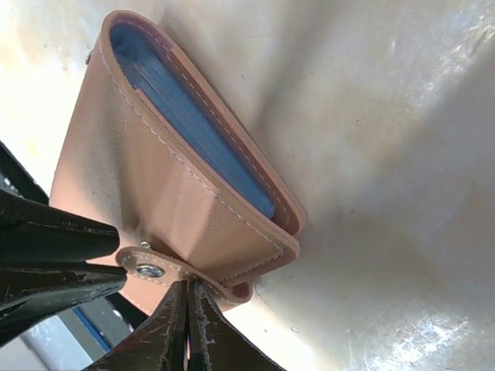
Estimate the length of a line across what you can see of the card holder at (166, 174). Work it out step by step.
Real size ≈ 8.2 cm
Edges: (82, 84), (250, 297)
Apparent size = √((250 − 82)² + (297 − 84)²) = 271 px
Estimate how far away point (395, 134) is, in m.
0.085
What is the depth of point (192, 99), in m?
0.114
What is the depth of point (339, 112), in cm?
9.2
